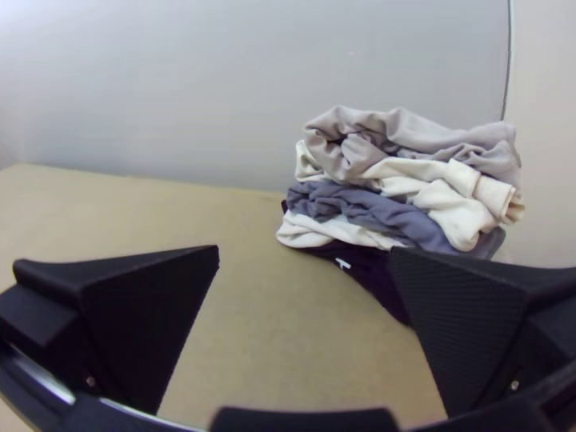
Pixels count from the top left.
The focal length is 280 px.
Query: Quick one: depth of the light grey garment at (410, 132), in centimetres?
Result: 23.7 cm.
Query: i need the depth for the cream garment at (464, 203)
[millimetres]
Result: 191 mm.
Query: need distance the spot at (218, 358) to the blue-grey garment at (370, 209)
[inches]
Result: 8.0 in.
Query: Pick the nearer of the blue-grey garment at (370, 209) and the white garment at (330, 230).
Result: The blue-grey garment.
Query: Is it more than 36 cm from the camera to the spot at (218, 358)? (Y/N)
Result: N.
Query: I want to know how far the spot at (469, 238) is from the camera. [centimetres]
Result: 17.3 cm.
